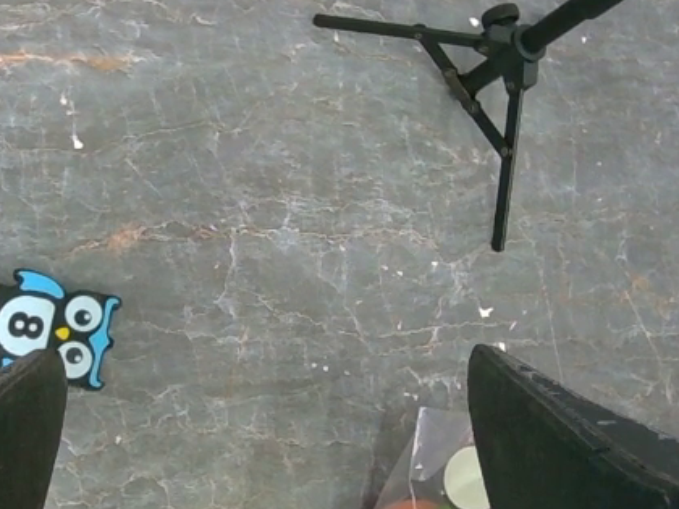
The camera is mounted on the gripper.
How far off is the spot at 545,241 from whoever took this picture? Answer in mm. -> 489 mm from the camera.
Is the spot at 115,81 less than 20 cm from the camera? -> No
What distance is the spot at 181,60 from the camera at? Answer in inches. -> It's 15.7 in away.
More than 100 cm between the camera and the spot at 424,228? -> No
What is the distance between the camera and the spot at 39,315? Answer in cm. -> It's about 32.1 cm away.
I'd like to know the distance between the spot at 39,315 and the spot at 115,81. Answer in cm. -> Around 13.9 cm, point to point.
